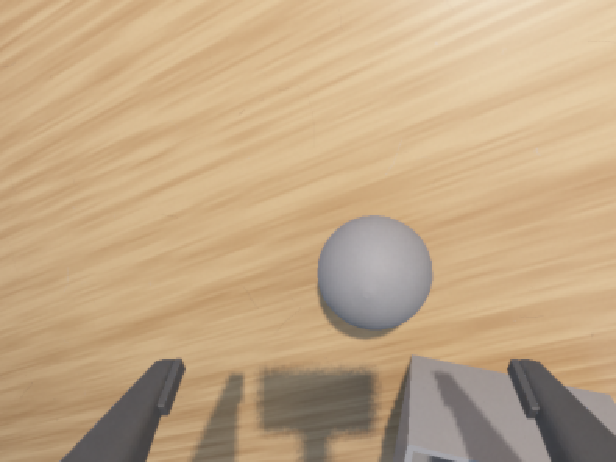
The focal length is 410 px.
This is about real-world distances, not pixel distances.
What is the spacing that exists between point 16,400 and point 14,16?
291mm

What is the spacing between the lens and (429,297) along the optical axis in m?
0.229

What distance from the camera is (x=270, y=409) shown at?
278 mm

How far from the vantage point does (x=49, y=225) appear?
0.941 ft

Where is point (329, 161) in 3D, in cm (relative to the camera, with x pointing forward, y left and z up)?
(22.4, -1.3, 3.8)

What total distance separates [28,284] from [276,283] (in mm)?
193

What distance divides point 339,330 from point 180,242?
0.375 feet

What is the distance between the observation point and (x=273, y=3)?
21.1cm

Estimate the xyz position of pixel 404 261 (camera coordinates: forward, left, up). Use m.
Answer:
(0.178, -0.043, -0.013)

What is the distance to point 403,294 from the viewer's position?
177mm

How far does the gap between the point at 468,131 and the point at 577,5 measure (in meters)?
0.067

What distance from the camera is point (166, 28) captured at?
0.229 metres

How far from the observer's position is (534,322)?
217 mm

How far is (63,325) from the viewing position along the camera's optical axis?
30.8cm
